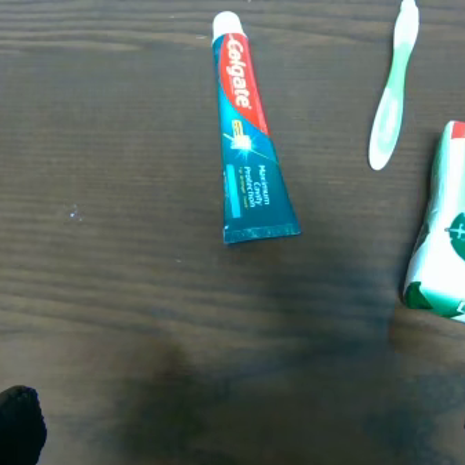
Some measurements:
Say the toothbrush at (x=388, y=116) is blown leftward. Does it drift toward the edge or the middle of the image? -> the middle
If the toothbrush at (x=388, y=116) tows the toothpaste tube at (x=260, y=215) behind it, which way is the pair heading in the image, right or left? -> right
